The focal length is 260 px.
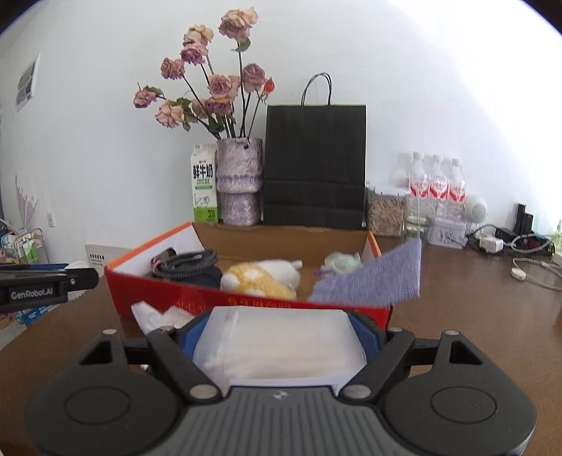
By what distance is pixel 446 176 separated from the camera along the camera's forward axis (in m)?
0.603

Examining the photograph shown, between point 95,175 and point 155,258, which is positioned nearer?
point 155,258

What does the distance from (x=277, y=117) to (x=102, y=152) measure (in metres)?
0.792

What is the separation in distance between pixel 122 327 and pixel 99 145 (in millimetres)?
978

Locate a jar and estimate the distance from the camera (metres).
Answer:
[385,212], 0.610 metres

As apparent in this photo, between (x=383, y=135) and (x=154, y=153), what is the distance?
75.7cm

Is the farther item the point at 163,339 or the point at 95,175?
the point at 95,175

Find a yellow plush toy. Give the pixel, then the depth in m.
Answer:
[260,279], 0.292 m

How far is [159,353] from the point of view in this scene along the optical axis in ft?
0.232

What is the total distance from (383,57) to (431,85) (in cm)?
16.0

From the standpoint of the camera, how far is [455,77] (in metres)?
0.508

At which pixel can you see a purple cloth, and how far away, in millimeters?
(379, 281), 250 millimeters

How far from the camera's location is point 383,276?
0.818 ft

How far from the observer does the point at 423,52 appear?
0.505 m

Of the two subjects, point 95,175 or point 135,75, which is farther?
point 95,175

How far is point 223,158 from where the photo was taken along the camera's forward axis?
64.7 cm

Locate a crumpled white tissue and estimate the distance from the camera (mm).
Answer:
[155, 314], 218 mm

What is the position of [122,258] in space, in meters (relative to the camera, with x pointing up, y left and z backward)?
(-0.007, 0.213, -0.302)

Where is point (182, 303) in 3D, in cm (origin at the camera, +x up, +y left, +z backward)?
(-5.1, 10.2, -25.2)

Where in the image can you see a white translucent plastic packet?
(281, 346)

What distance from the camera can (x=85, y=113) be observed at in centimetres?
80.5

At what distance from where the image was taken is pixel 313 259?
44.8 centimetres
